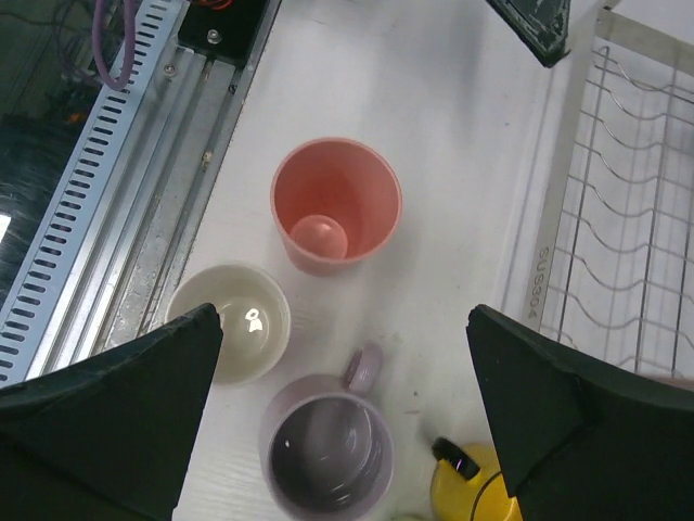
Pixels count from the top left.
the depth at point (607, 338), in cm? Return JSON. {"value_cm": 43.2}
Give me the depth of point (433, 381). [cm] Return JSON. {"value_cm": 39.3}
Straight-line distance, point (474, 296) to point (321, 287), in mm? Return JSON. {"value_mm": 151}
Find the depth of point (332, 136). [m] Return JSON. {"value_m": 0.423}
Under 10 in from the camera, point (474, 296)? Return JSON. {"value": false}
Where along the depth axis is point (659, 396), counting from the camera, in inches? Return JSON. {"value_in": 2.8}
